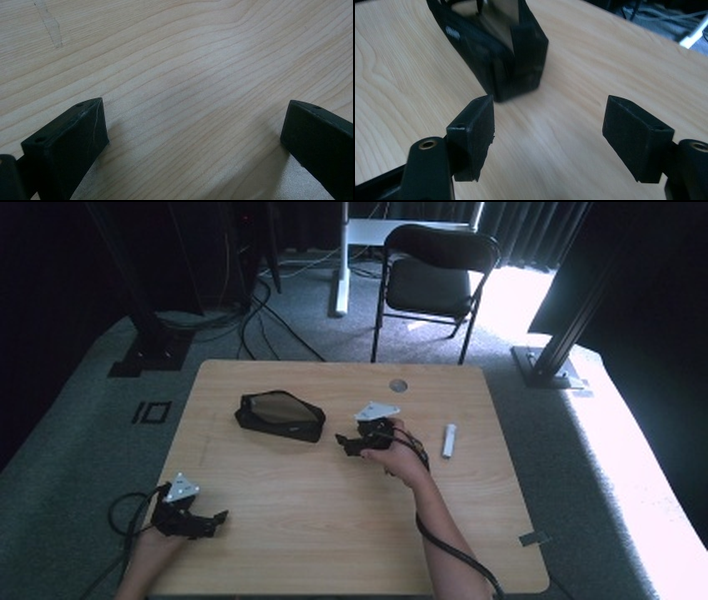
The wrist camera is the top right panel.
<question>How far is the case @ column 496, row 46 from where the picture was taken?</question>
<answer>15.0 cm.</answer>
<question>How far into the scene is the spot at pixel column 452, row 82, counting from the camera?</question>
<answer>20.9 cm.</answer>
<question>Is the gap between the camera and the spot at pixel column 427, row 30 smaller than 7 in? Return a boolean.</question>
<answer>False</answer>
